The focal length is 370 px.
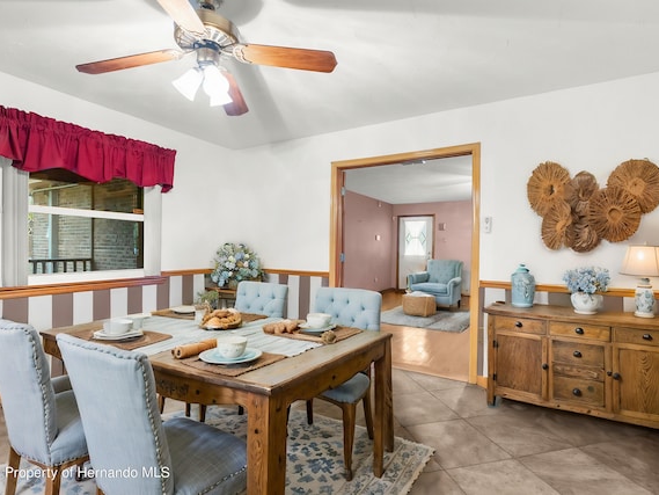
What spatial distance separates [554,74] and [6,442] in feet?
14.1

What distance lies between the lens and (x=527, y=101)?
120 inches

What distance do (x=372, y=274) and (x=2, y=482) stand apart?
7.34 m

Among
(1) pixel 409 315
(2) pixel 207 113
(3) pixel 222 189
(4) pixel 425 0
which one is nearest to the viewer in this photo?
(4) pixel 425 0

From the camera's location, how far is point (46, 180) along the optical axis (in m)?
3.08

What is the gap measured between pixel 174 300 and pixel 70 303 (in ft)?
3.35

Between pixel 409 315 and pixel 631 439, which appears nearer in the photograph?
pixel 631 439

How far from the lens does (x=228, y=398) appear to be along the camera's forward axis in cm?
130

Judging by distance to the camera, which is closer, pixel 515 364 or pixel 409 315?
pixel 515 364

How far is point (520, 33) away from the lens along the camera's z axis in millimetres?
2153

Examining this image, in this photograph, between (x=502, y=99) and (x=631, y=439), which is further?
(x=502, y=99)

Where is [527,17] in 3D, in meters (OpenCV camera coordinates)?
(1.07, -1.24, 2.01)

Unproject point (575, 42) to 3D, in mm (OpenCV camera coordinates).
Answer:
(1491, -1245, 2253)

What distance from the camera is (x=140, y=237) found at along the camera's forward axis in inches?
149

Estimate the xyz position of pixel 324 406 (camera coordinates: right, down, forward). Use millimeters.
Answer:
(-36, 1208, 2816)

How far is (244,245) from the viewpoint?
4.54 meters

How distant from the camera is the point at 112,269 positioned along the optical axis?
3558 mm

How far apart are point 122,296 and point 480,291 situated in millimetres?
3278

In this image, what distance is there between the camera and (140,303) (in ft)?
11.9

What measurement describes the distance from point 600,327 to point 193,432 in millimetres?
2528

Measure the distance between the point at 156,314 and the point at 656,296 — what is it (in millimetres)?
3444

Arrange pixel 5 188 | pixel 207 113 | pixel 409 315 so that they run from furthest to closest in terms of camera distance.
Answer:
pixel 409 315 > pixel 207 113 > pixel 5 188

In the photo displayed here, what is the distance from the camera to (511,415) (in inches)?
105
